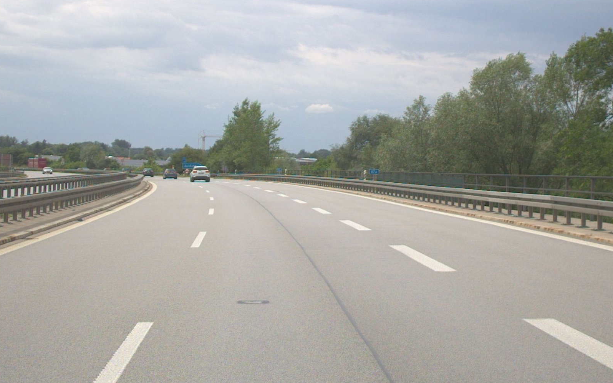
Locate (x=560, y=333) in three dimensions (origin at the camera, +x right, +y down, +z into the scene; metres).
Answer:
(2.23, 1.24, 11.57)

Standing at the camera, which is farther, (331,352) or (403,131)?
(403,131)

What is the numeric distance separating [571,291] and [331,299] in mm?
2843

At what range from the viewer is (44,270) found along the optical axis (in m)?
18.7

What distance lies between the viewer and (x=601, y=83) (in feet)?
250

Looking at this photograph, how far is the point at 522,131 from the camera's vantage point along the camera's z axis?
7998cm

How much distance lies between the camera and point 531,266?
18773 mm

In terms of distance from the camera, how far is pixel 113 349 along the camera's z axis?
10.7 m

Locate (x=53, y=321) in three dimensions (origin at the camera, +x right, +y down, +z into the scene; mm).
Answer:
(-2426, 1240, 12621)

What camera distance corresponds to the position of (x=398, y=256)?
21137 mm

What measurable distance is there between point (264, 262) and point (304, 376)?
10.9m

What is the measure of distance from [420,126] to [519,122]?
6.58 m

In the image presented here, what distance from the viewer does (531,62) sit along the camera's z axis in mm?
78950

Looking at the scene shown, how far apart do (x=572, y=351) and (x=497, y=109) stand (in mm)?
67742

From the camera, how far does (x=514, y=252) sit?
71.7 ft

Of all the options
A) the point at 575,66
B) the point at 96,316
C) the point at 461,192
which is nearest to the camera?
the point at 96,316

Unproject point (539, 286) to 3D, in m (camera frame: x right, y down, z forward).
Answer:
(2.83, 1.14, 16.00)

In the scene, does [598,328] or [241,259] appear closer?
[598,328]

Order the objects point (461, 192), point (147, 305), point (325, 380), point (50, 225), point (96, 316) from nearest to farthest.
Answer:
point (325, 380), point (96, 316), point (147, 305), point (50, 225), point (461, 192)

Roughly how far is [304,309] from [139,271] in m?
5.57

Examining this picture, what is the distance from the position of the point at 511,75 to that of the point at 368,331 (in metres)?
66.7

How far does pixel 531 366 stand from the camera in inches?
383

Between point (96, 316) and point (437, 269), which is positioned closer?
point (96, 316)
